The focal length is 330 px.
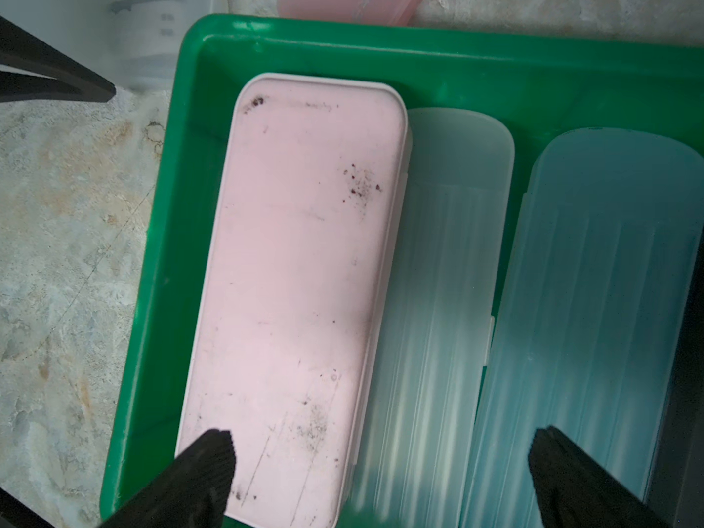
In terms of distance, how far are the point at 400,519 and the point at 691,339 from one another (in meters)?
0.160

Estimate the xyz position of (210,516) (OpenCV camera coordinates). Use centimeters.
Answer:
(-3.6, 6.1, 8.9)

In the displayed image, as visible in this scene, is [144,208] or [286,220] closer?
[286,220]

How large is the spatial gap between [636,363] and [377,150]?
151 mm

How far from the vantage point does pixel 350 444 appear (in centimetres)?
15.2

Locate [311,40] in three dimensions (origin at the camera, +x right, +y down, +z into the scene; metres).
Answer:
(-0.018, -0.096, 0.153)

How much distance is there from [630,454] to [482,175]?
140 millimetres

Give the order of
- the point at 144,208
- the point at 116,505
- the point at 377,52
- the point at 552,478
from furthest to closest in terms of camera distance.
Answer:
the point at 144,208 > the point at 116,505 > the point at 377,52 > the point at 552,478

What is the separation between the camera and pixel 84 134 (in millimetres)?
248

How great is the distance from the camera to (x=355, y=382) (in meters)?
0.150

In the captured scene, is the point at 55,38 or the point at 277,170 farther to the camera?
the point at 55,38

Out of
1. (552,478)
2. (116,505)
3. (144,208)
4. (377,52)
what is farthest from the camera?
(144,208)

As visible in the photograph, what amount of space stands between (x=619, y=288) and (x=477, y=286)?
0.064m

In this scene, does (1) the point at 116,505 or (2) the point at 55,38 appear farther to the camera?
(2) the point at 55,38

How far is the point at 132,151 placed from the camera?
238 millimetres

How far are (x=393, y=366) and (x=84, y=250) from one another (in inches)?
9.28

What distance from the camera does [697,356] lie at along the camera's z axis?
0.452 ft

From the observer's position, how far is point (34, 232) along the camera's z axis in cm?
26.1

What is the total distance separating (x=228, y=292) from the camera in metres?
0.165

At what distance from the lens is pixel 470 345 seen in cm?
16.7

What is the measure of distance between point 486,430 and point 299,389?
9.5cm

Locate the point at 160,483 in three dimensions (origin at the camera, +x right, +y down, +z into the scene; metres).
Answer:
(-0.042, 0.045, 0.076)

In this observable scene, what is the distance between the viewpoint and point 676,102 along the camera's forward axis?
0.129 m
